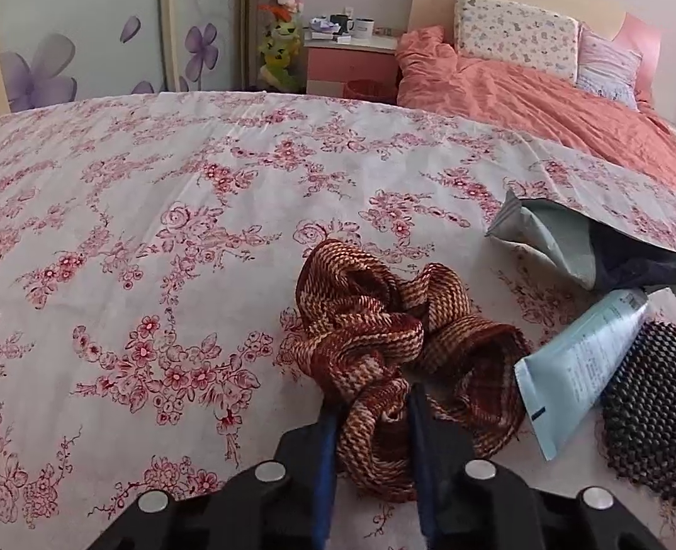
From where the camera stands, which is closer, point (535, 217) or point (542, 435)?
point (542, 435)

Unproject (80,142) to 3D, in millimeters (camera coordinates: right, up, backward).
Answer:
(-230, 120, -275)

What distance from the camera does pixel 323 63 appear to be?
5.442ft

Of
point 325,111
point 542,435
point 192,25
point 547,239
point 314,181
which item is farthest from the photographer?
point 192,25

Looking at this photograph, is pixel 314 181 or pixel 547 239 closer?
pixel 547 239

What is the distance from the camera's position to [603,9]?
1394 millimetres

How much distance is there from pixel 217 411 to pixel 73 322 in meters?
0.09

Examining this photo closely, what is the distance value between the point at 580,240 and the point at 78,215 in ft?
0.93

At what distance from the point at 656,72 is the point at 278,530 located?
2895 millimetres

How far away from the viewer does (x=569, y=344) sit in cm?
11.7

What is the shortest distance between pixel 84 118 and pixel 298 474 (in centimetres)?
40.4

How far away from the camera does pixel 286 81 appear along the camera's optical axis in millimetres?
1884

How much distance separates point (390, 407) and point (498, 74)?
1707 millimetres

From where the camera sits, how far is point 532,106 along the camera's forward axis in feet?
3.94

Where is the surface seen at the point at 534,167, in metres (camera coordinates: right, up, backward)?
(0.151, 0.087, -0.269)

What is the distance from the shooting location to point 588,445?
0.12m

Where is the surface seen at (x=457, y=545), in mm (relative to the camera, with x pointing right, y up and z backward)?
(21, -49, -56)

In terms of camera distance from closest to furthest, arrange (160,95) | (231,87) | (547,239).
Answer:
1. (547,239)
2. (160,95)
3. (231,87)

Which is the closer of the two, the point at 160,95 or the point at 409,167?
the point at 409,167

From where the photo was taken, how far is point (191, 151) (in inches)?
10.01

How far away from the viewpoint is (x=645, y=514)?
0.319ft

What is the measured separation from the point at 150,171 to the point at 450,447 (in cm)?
24.5

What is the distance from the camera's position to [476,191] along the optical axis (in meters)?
0.24
